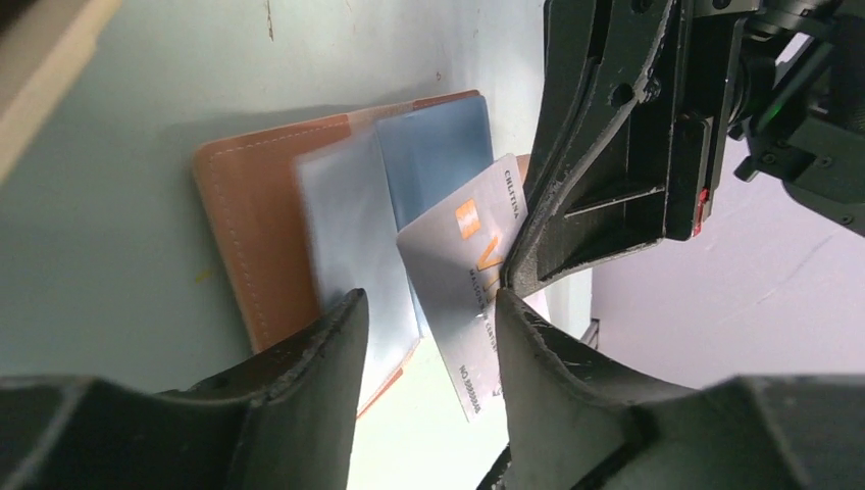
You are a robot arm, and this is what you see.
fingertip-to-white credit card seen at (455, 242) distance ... 2.5 cm
